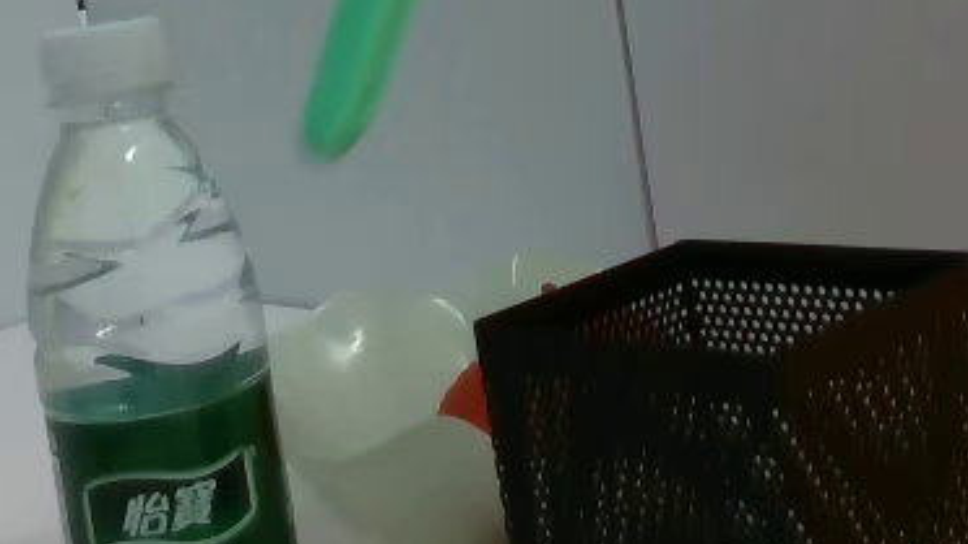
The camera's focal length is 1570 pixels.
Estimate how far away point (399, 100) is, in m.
0.782
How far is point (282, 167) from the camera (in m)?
0.858
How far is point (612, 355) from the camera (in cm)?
28.8
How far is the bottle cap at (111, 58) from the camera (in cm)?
39.6
